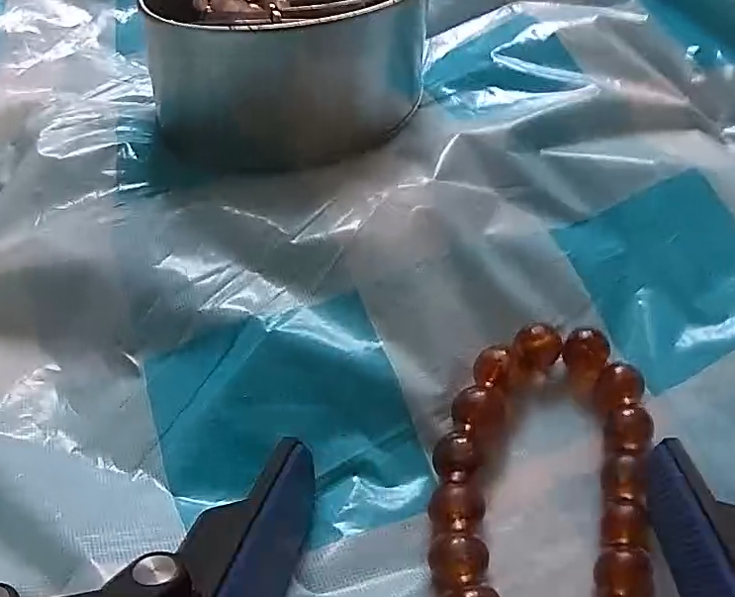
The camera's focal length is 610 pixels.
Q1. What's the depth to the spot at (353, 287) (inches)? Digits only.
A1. 6

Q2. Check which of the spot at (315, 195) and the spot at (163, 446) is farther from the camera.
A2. spot at (315, 195)

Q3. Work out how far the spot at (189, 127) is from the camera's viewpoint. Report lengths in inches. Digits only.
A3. 7

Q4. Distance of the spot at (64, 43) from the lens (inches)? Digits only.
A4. 9

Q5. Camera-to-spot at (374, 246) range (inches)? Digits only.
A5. 6

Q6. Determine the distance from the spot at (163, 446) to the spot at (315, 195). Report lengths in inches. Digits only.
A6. 3

